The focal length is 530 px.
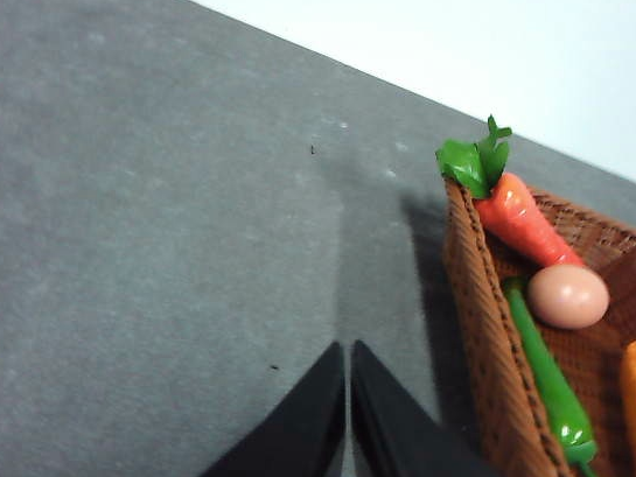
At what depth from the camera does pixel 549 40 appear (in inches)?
27.75

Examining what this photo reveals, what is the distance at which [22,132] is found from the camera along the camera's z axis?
0.358 metres

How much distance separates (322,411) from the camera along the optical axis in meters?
0.090

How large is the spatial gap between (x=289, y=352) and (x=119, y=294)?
94 mm

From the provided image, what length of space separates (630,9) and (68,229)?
2.381 ft

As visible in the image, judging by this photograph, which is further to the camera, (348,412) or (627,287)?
(627,287)

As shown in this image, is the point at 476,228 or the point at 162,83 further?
the point at 162,83

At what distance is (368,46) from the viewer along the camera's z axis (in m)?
0.727

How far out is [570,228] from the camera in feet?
1.439

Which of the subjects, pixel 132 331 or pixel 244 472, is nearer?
pixel 244 472

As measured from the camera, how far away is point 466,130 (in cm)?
71.0

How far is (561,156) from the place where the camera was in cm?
77.9

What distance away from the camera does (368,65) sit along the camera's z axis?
744mm

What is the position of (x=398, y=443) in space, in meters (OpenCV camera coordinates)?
(0.012, 0.030, 0.079)

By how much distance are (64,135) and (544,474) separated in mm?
348

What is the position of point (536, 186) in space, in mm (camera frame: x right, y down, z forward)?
(269, -65, 640)

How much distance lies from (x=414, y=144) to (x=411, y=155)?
38mm
